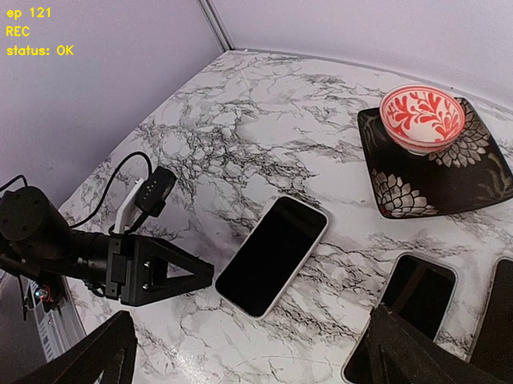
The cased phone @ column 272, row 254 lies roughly 9.1 inches from the fingertips.
